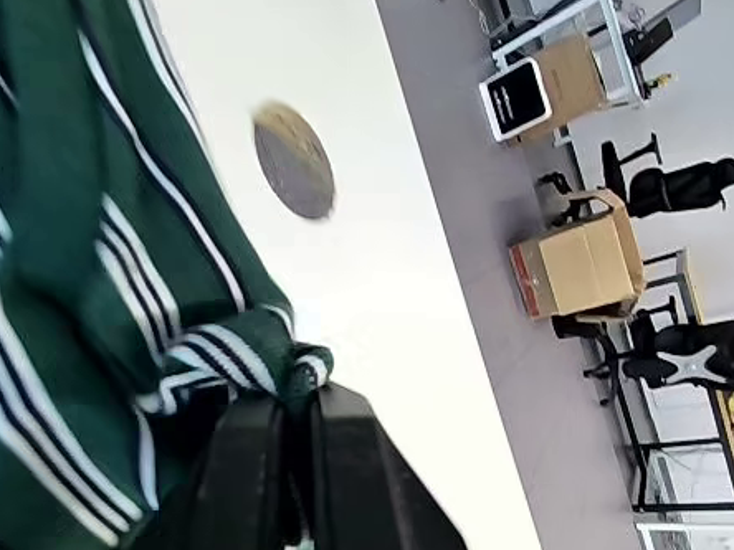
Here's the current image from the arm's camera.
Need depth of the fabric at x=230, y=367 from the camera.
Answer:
87 millimetres or so.
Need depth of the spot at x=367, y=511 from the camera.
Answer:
59 millimetres or so.
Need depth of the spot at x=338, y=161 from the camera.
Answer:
283 millimetres or so.
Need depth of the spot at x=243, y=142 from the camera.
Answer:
221 millimetres or so.
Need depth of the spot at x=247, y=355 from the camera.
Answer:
88 millimetres or so.
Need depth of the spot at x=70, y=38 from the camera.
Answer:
137 millimetres or so.
